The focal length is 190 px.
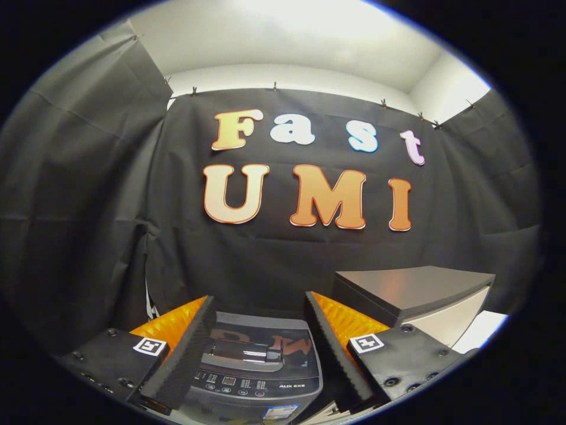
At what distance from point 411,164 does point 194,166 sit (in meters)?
1.293

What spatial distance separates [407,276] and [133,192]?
3.719 ft

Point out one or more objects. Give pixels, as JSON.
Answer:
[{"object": "small grey top-loading washing machine", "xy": [255, 359]}, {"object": "control panel", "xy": [243, 383]}]

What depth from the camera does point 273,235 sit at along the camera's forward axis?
88.7 cm

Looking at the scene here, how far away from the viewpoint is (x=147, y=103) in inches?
27.29

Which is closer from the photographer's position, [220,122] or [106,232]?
[106,232]

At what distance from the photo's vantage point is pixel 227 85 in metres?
1.107

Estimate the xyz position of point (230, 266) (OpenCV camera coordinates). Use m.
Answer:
(-0.251, 0.299, 0.875)

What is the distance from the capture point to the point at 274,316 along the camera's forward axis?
0.828 metres

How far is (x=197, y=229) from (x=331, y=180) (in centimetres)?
72.5

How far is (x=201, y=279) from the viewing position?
0.860 metres

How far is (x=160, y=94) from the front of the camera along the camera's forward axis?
0.775 metres

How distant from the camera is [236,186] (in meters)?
0.925

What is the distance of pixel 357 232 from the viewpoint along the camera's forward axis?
0.889m

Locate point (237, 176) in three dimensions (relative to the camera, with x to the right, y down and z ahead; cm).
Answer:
(-22.5, -20.7, 93.3)

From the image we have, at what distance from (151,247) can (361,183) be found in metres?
1.129

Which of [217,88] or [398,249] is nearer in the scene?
[398,249]

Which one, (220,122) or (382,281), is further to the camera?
(220,122)
